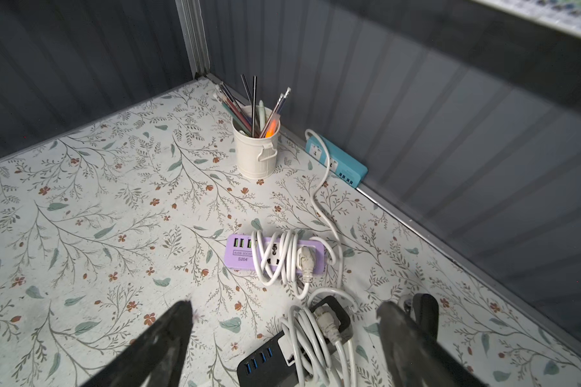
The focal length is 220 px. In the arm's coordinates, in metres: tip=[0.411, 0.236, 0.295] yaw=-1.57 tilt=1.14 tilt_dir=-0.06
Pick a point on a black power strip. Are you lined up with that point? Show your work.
Black power strip: at (264, 368)
Going straight down, the gripper lands at: (266, 354)
Offset right in the picture ≈ -0.002 m
Offset up in the picture ≈ -0.014 m
Picture right, in the arm's axes = (cos(yaw), sin(yaw)) = (cos(-1.57), sin(-1.57)) = (0.001, -1.000)
Picture up, in the arm's axes = (-sin(yaw), cos(yaw)) = (1.000, 0.001)
Move = offset right · picture right + offset up · picture up = -0.002 · (0.001, -1.000) + (-0.014) · (1.000, 0.001) = (-0.014, 0.002) m
New position = tip + move = (0.411, 0.236) + (-0.014, 0.002) = (0.397, 0.238) m
Distance to move = √((-0.014)² + 0.002²) = 0.014 m
Lined up (within 0.02 m)? 0.014 < 0.02, so yes
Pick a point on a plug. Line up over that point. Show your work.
Plug: at (305, 265)
Going straight down, the gripper lands at: (266, 354)
Offset right in the picture ≈ 0.047 m
Offset up in the picture ≈ 0.096 m
Picture right, in the arm's axes = (cos(yaw), sin(yaw)) = (cos(-1.57), sin(-1.57)) = (0.001, -1.000)
Picture up, in the arm's axes = (-sin(yaw), cos(yaw)) = (1.000, 0.001)
Move = offset right · picture right + offset up · picture up = 0.047 · (0.001, -1.000) + 0.096 · (1.000, 0.001) = (0.096, -0.047) m
New position = tip + move = (0.411, 0.236) + (0.096, -0.047) = (0.507, 0.189) m
Distance to move = √(0.096² + (-0.047)²) = 0.107 m
Lined up before moving (within 0.02 m)? 0.107 ≥ 0.02, so no
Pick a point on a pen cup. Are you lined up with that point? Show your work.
Pen cup: at (255, 151)
Going straight down, the gripper lands at: (266, 354)
Offset right in the picture ≈ -0.043 m
Offset up in the picture ≈ 0.289 m
Picture right, in the arm's axes = (cos(yaw), sin(yaw)) = (cos(-1.57), sin(-1.57)) = (0.001, -1.000)
Picture up, in the arm's axes = (-sin(yaw), cos(yaw)) = (1.000, 0.001)
Move = offset right · picture right + offset up · picture up = -0.043 · (0.001, -1.000) + 0.289 · (1.000, 0.001) = (0.289, 0.043) m
New position = tip + move = (0.411, 0.236) + (0.289, 0.043) = (0.700, 0.279) m
Distance to move = √(0.289² + 0.043²) = 0.292 m
Lined up (within 0.02 m)? 0.292 ≥ 0.02, so no
